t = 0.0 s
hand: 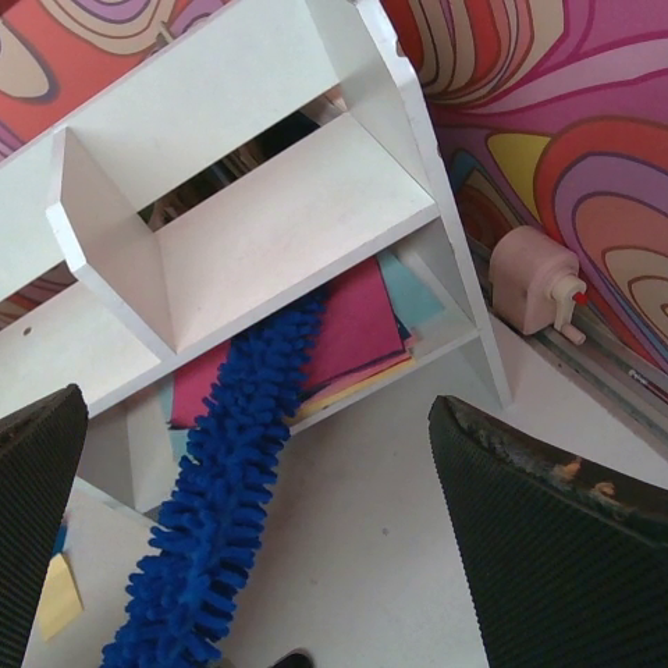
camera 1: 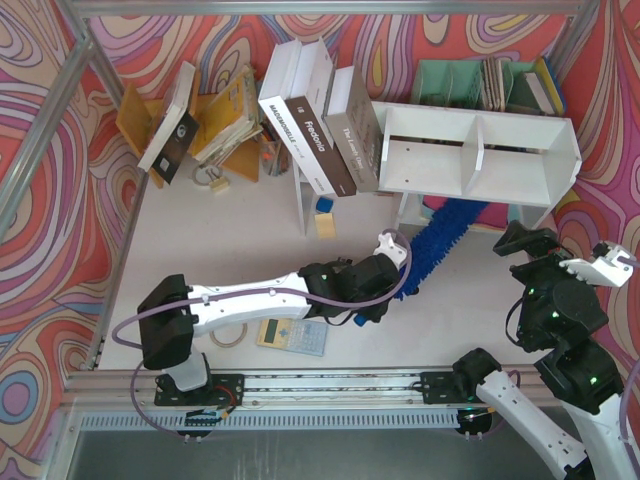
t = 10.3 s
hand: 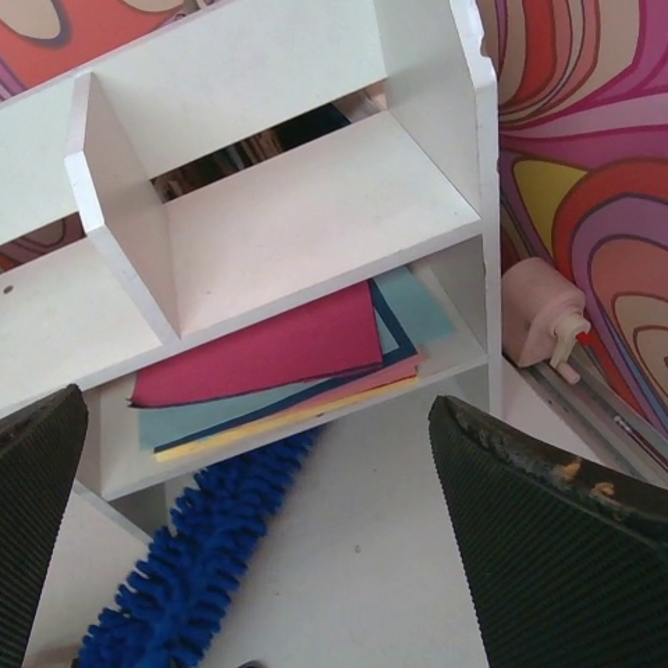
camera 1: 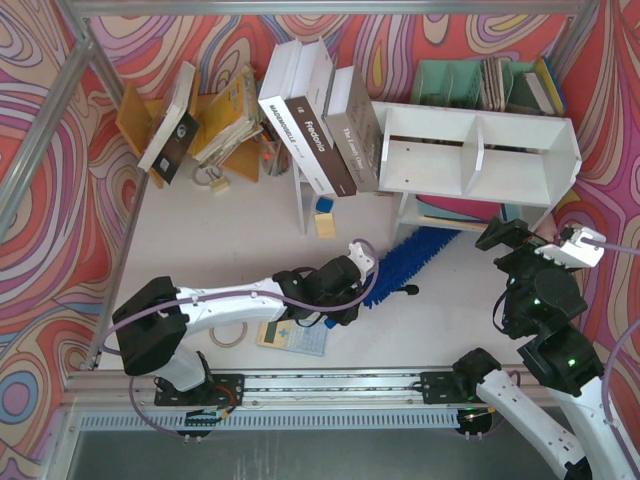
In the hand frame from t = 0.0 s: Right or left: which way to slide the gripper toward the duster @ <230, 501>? Left.
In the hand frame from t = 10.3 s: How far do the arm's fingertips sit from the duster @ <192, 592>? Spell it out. Two hundred ninety-eight millimetres.
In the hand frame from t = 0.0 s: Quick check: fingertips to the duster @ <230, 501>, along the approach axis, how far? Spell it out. Sixty-eight millimetres.
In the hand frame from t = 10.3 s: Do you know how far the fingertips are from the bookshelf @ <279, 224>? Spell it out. Two hundred thirty millimetres.
